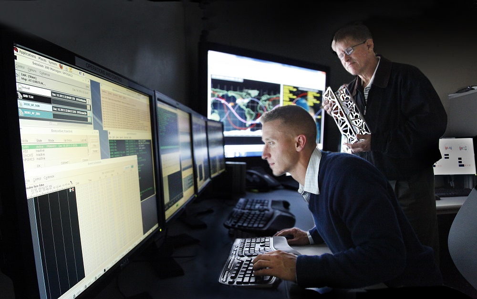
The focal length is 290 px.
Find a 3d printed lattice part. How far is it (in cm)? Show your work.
Pixel: (346, 114)
Endpoints: (328, 87), (358, 140)
Apparent size = sqrt((358 - 328)^2 + (140 - 87)^2) = 61 px
True size ≈ 28.0 cm
Distance from the camera = focal length * true size / apparent size = 290 * 28.0 / 61 = 133.1 cm
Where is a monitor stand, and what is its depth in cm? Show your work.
Pixel: (166, 255)
Endpoints: (155, 270), (186, 234)
Apparent size = sqrt((186 - 155)^2 + (270 - 234)^2) = 48 px
True size ≈ 17.7 cm
Distance from the camera = focal length * true size / apparent size = 290 * 17.7 / 48 = 106.9 cm
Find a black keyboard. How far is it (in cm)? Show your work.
Pixel: (245, 258)
Endpoints: (220, 282), (285, 238)
Apparent size = sqrt((285 - 220)^2 + (282 - 238)^2) = 78 px
True size ≈ 26.7 cm
Distance from the camera = focal length * true size / apparent size = 290 * 26.7 / 78 = 99.3 cm
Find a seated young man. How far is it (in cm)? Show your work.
Pixel: (340, 215)
Endpoints: (264, 115), (396, 285)
Apparent size = sqrt((396 - 264)^2 + (285 - 115)^2) = 215 px
True size ≈ 70.3 cm
Distance from the camera = focal length * true size / apparent size = 290 * 70.3 / 215 = 94.8 cm
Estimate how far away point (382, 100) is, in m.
1.278
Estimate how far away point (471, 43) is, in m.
1.119
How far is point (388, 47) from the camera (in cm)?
126.7
